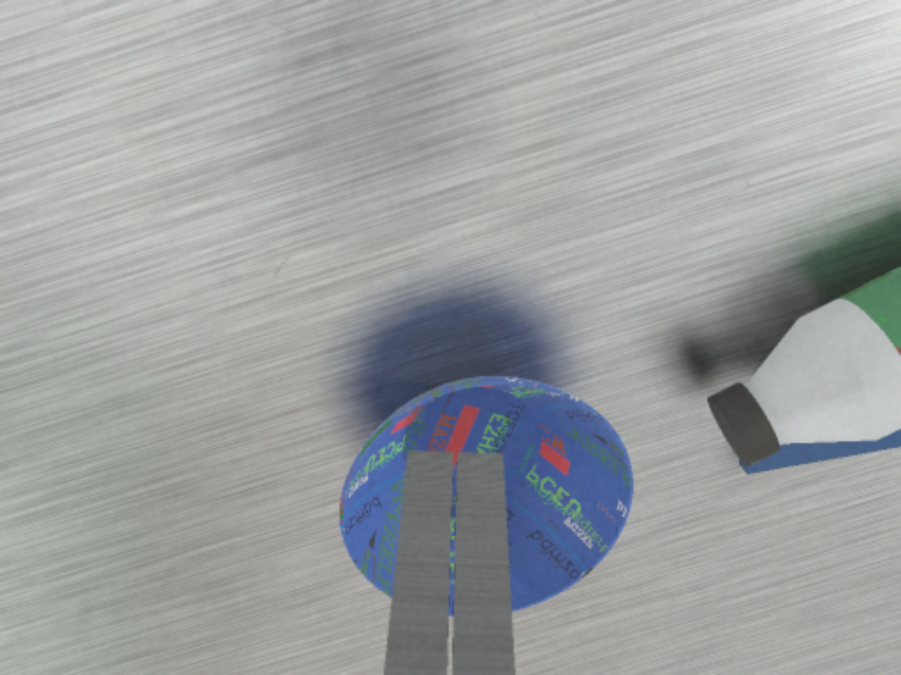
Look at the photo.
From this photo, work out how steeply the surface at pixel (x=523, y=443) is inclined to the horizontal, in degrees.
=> 0
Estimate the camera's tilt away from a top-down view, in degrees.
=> 28
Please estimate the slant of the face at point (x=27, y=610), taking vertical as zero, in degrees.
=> 90
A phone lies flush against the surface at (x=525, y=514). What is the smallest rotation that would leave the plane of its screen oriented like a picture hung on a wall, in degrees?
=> 37
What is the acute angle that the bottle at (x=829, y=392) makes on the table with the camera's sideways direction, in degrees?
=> 28
